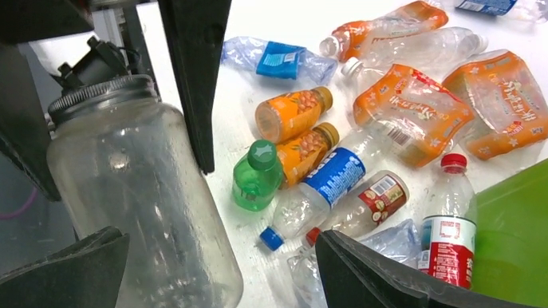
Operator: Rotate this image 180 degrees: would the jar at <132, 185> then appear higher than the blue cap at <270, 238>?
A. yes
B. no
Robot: B.
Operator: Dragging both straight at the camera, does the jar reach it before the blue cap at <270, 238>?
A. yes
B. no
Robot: A.
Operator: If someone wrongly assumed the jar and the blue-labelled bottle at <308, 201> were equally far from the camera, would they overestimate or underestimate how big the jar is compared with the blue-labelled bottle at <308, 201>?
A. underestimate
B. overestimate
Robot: B.
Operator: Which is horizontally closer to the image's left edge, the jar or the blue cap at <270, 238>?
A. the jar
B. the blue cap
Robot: A.
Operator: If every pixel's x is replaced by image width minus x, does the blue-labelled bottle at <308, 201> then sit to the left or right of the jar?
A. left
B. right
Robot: A.
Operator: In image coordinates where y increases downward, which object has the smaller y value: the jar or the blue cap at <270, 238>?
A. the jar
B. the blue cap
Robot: A.
